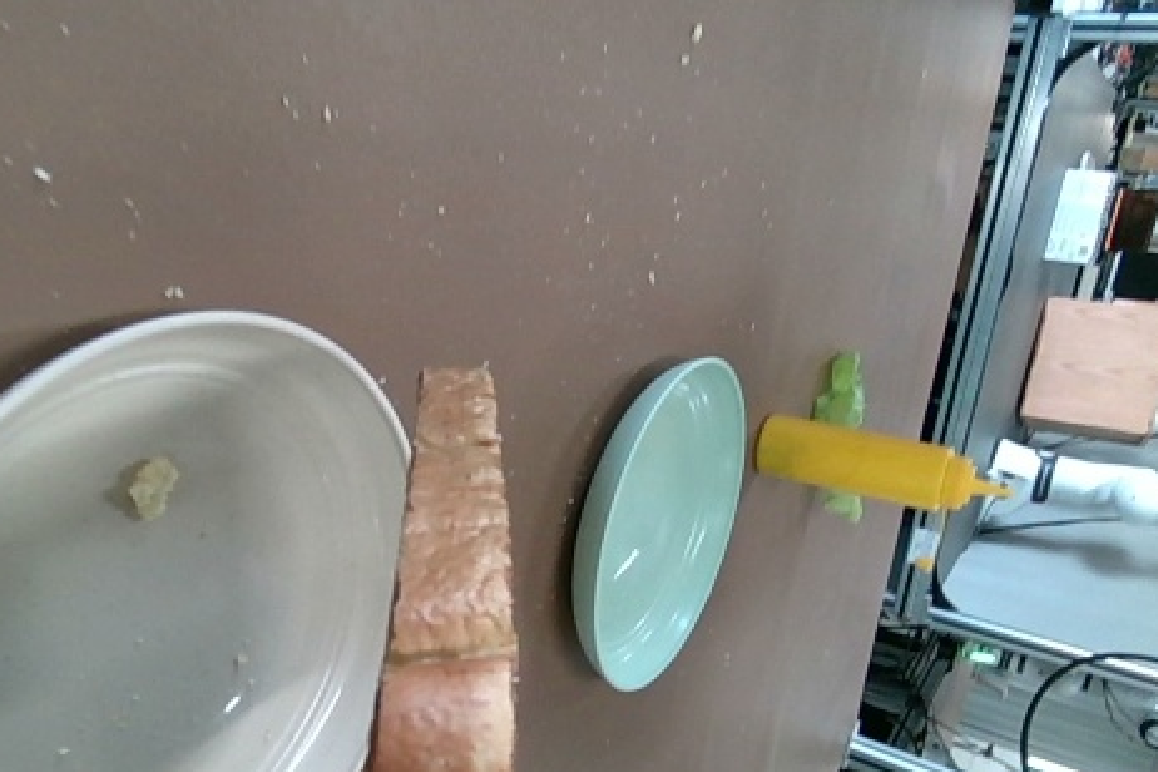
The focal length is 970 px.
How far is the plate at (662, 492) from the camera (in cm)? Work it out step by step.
Real size ≈ 19.3 cm
Opposite edges: (609, 680), (705, 358)
Apparent size = √((705 - 609)² + (680 - 358)²) = 336 px
Depth = focal length × real size / apparent size = 970 × 19.3 / 336 = 55.7 cm
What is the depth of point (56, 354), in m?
0.24
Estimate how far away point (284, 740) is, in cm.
33.8
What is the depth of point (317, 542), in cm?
33.0
